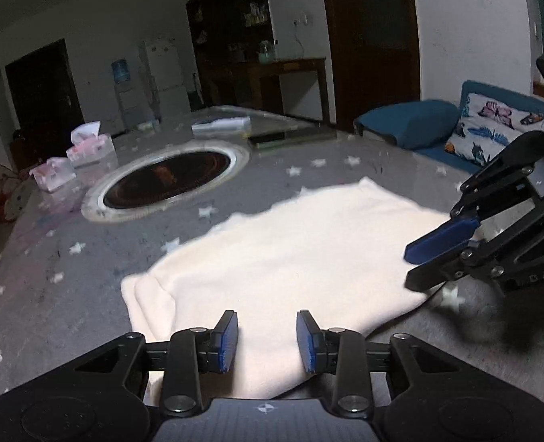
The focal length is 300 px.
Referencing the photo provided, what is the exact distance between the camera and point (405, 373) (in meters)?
0.066

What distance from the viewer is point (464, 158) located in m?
1.174

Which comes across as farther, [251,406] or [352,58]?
[352,58]

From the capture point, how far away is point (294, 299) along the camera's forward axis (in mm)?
186

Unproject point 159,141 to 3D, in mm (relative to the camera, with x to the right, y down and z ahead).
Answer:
(-296, -216, 737)

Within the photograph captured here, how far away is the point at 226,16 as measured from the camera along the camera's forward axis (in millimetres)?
3316

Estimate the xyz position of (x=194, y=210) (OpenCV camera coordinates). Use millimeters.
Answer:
(-95, -13, 361)

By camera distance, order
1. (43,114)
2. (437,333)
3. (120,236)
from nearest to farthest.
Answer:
(437,333)
(120,236)
(43,114)

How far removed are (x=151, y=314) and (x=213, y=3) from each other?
15.099 ft

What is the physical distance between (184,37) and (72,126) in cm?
229.4

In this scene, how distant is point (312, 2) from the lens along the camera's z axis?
6.916 feet

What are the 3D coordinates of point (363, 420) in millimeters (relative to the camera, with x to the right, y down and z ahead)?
(20, 43, 52)

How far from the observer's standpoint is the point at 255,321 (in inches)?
6.76

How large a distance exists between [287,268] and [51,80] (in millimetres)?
5015

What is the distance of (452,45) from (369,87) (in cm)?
92.0

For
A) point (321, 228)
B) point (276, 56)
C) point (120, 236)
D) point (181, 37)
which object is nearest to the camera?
point (321, 228)

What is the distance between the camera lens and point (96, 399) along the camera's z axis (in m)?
0.051

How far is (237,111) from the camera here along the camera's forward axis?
91.1cm

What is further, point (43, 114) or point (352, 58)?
point (43, 114)

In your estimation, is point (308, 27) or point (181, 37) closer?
point (308, 27)

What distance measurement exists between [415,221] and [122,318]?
0.264 m

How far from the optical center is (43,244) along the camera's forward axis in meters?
0.360

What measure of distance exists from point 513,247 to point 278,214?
7.94 inches
